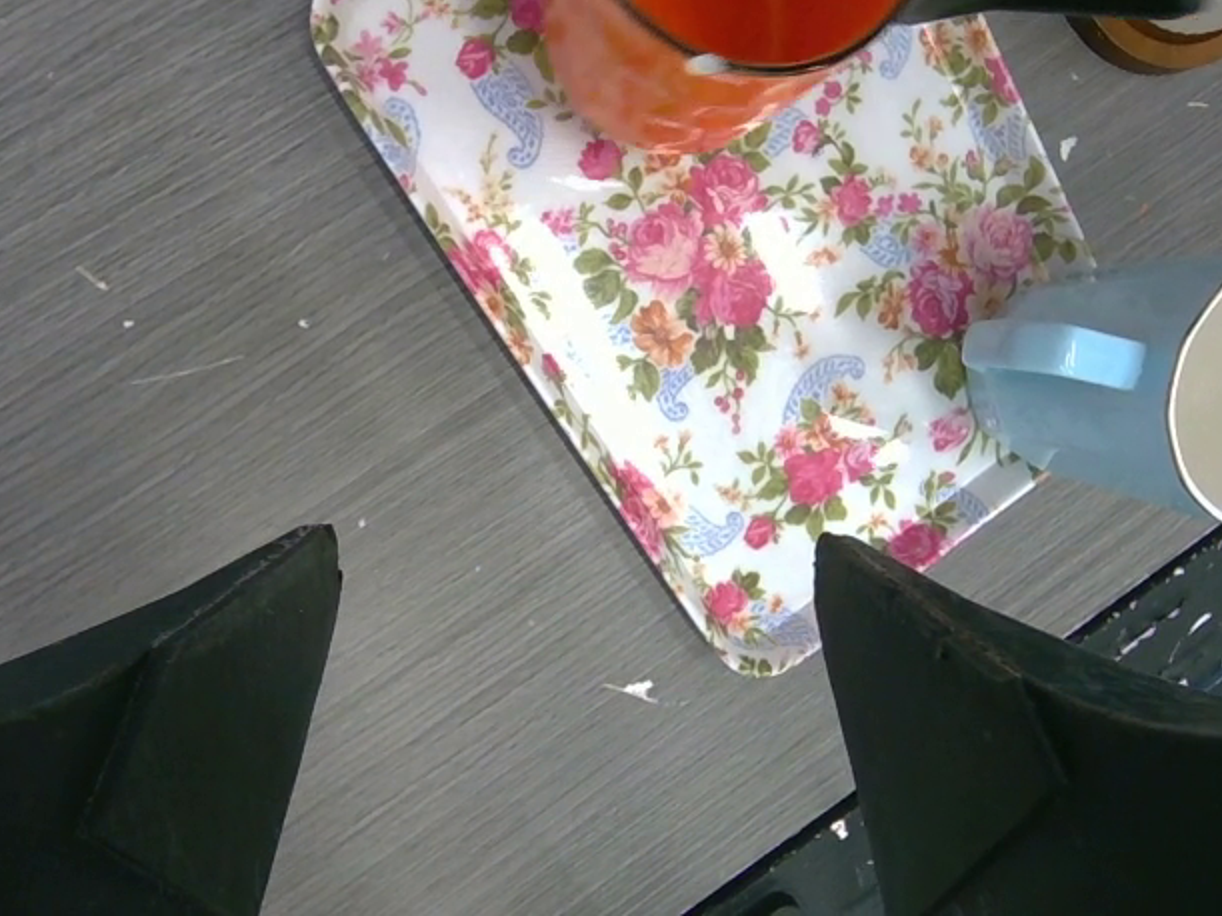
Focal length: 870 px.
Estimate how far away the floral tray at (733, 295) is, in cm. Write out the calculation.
Physical size ≈ 21.3 cm
Opposite edges: (511, 351), (987, 30)
Size in the image = √((987 − 511)² + (351 − 30)²) = 574 px
Distance = focal length × physical size ÷ size in the image = 870 × 21.3 ÷ 574 = 32.3 cm
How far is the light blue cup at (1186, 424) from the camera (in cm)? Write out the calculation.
Physical size ≈ 7.6 cm
Opposite edges: (1171, 263), (1195, 512)
Size in the image = √((1195 − 1171)² + (512 − 263)²) = 250 px
Distance = focal length × physical size ÷ size in the image = 870 × 7.6 ÷ 250 = 26.4 cm
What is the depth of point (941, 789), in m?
0.10
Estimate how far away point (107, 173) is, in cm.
27.8
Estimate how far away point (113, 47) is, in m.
0.27
